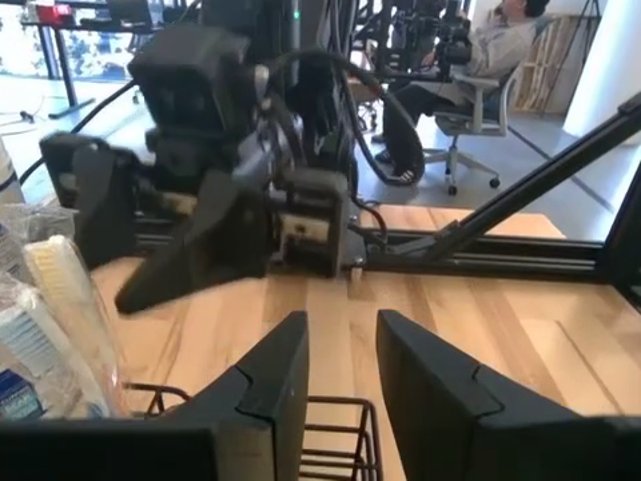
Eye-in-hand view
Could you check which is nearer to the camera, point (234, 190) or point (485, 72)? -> Point (234, 190)
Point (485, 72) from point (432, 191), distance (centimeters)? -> 77.9 centimetres
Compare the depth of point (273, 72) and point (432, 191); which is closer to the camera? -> Point (273, 72)
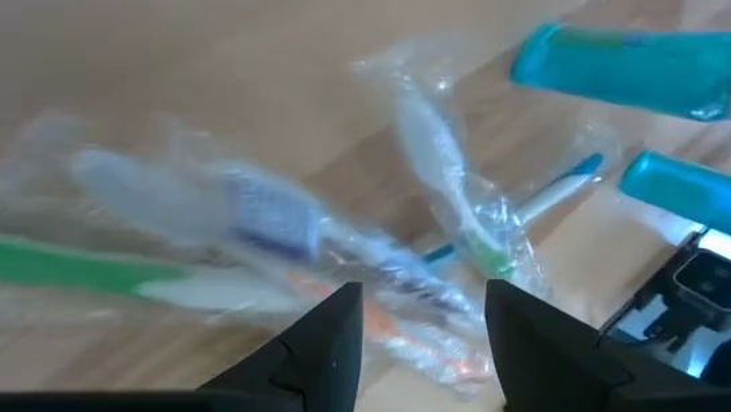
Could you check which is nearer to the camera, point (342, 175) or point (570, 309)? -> Point (342, 175)
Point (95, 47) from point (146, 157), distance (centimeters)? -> 2.6 centimetres
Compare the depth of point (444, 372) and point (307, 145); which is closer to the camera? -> Point (307, 145)
